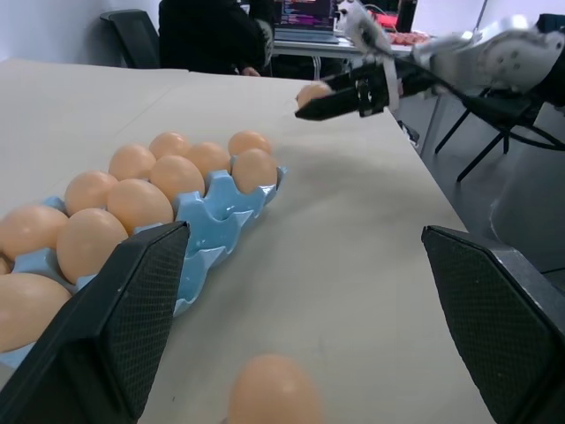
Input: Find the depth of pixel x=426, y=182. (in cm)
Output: 40.9 cm.
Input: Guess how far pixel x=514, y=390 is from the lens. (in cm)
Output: 6.4 cm.
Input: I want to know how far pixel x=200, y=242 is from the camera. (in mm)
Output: 248 mm.
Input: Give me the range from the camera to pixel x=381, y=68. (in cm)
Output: 35.8 cm.
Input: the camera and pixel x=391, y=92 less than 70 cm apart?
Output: Yep.
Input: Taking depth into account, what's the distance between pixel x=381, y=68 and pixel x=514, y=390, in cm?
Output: 35.3 cm.
